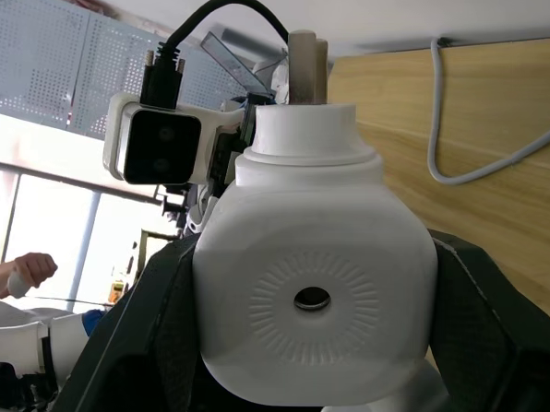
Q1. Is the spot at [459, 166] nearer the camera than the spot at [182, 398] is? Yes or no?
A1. No

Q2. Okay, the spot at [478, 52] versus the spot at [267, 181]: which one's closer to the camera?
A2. spot at [267, 181]

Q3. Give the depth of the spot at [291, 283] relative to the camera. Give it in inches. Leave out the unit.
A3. 3.2

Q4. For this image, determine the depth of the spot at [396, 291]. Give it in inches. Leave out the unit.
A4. 3.1

